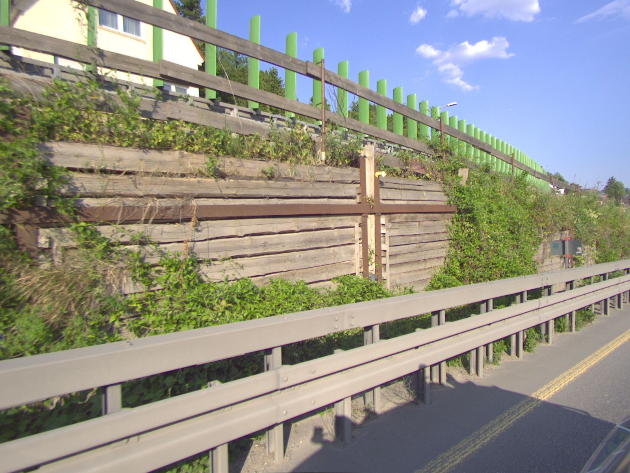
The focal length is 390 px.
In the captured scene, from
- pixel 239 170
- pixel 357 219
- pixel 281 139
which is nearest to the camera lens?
pixel 239 170

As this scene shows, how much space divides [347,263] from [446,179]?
251cm

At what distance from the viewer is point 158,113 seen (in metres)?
3.32

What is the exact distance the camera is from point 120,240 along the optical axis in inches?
115

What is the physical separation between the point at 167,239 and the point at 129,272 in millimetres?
372

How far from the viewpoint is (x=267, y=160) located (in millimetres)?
3788

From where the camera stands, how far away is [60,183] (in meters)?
2.66

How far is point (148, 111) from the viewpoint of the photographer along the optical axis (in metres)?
3.25

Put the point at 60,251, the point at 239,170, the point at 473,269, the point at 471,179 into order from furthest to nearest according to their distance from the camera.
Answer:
the point at 471,179
the point at 473,269
the point at 239,170
the point at 60,251

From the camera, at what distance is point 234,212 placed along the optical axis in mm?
3482

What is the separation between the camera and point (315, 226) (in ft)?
13.7

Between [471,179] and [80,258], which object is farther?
[471,179]

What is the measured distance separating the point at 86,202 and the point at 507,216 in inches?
266

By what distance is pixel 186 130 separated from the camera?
3.37 metres

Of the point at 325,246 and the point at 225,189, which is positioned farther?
the point at 325,246

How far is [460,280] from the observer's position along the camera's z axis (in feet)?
19.6

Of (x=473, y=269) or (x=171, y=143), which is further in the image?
(x=473, y=269)

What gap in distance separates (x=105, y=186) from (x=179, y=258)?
741 millimetres

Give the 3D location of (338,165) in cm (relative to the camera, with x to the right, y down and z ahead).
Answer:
(27, -78, 446)

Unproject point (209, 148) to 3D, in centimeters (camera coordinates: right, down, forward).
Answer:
(-95, -77, 353)

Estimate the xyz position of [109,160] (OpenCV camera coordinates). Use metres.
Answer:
(-1.51, -0.54, 2.86)

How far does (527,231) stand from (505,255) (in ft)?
8.29

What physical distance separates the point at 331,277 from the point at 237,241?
1284 mm
